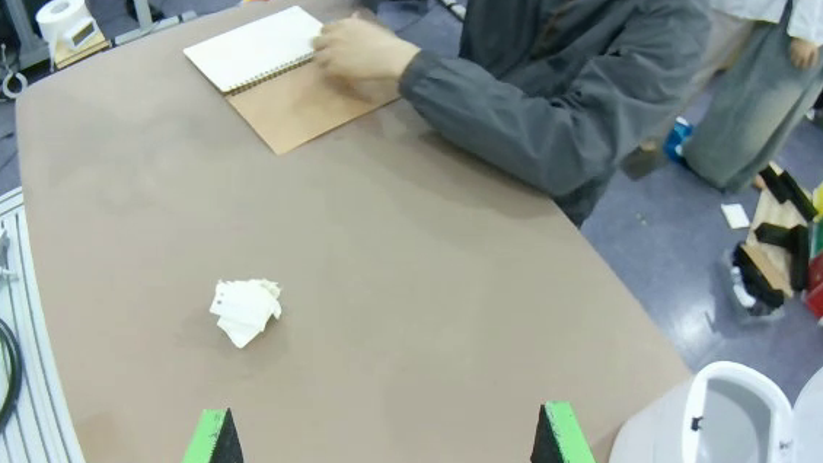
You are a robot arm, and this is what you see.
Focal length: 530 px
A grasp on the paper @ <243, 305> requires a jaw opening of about 7 centimeters.
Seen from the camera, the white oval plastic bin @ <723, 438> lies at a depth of 43 centimeters.
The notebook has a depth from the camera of 71 centimeters.
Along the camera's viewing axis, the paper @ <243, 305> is 48 centimeters out.
